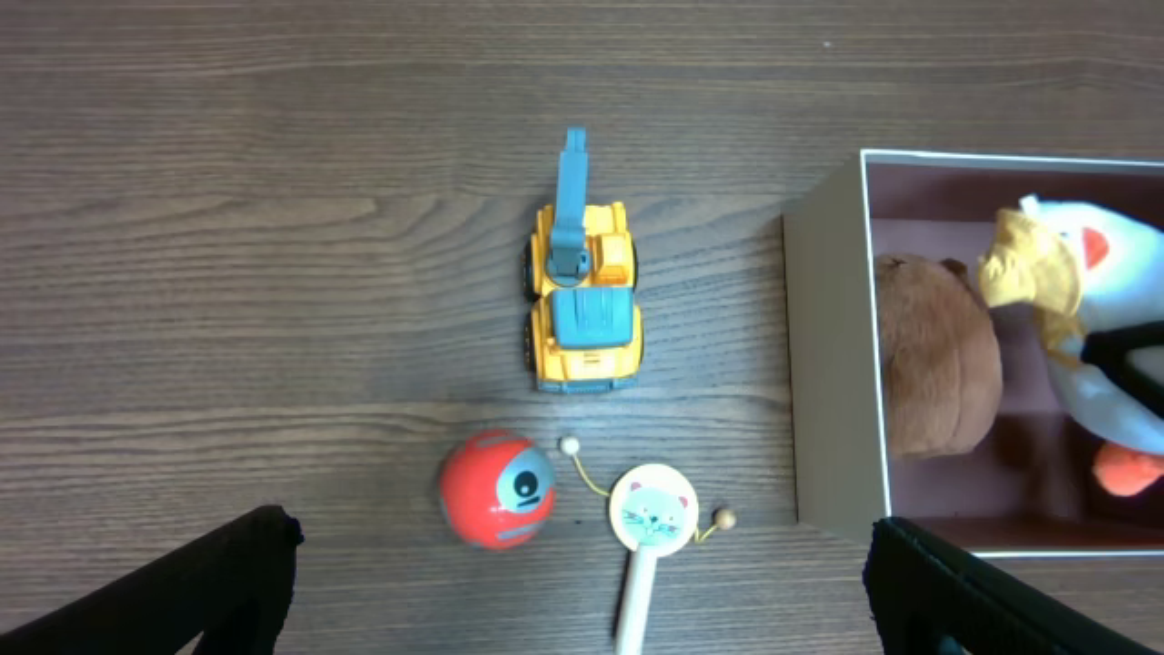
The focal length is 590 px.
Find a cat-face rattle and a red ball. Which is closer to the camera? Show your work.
Cat-face rattle: pixel (652, 506), depth: about 33.0 cm
Red ball: pixel (499, 470), depth: about 28.1 cm
Depths: 28.1 < 33.0
Closer: red ball
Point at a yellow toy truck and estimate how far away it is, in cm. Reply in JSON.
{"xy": [579, 261], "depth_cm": 28.3}
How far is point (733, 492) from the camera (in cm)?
34.6
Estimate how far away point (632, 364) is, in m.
0.31
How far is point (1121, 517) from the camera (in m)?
0.34
